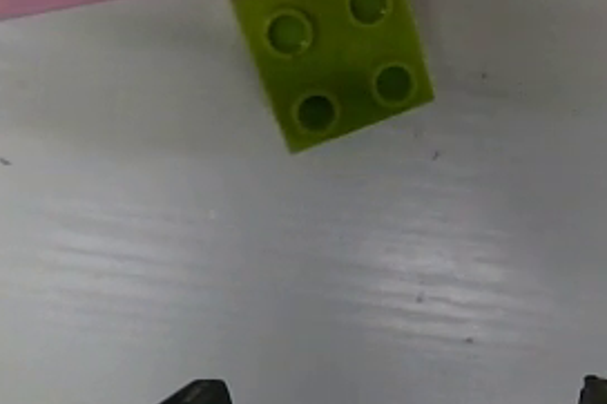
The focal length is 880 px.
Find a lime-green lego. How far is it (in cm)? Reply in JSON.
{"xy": [329, 30], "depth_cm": 16.5}
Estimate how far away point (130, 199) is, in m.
0.189
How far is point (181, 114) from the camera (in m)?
0.183
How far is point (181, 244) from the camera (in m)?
0.197
